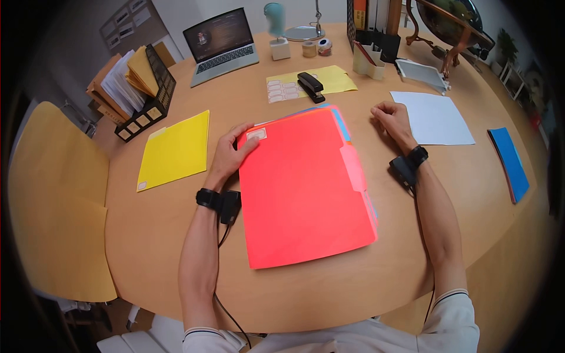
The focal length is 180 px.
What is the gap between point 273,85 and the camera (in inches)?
20.74

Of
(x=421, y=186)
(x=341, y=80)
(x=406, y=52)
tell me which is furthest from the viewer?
(x=406, y=52)

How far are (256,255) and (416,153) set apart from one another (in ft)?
1.242

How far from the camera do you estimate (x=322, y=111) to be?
0.389m

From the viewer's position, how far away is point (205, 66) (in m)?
0.663

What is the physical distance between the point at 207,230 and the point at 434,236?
1.479ft

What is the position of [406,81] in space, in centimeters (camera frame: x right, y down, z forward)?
(43.4, -33.0, 47.2)

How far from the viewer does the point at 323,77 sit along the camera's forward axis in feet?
1.657

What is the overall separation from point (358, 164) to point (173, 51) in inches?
96.74

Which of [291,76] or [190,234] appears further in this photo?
[291,76]

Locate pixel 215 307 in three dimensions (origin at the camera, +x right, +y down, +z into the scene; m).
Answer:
(-0.148, 0.285, 0.292)

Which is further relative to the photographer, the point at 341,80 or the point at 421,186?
the point at 341,80

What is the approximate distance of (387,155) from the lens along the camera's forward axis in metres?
0.373

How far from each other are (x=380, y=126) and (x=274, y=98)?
307mm

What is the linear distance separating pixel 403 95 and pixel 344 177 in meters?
0.354

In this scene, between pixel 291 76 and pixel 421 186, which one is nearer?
pixel 421 186

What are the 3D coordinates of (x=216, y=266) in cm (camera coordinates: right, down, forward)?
(-14.0, 18.9, 32.1)

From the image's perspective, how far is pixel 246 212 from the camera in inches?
13.00

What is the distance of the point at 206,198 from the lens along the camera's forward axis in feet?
1.120

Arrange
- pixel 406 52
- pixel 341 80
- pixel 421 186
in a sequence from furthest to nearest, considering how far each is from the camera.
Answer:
1. pixel 406 52
2. pixel 341 80
3. pixel 421 186

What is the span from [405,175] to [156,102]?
803 mm

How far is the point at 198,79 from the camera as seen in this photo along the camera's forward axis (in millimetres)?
621

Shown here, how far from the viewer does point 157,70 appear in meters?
0.510
